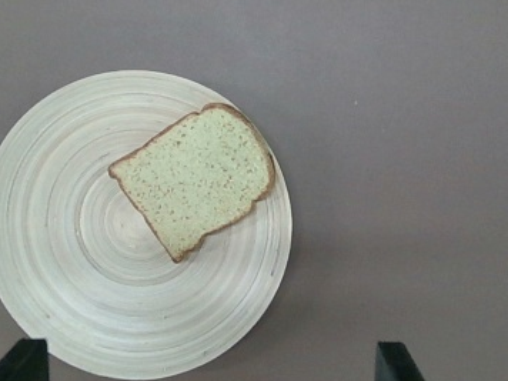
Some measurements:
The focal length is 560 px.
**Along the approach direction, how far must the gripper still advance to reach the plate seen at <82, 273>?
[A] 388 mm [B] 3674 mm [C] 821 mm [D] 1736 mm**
A

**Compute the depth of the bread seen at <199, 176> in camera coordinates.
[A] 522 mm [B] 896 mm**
A

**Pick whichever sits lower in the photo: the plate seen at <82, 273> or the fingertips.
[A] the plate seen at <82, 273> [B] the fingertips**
B

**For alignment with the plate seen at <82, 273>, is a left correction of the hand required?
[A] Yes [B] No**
A

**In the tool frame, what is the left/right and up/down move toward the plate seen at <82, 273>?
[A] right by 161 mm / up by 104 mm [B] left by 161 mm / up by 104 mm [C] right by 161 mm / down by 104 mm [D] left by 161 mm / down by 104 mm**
D

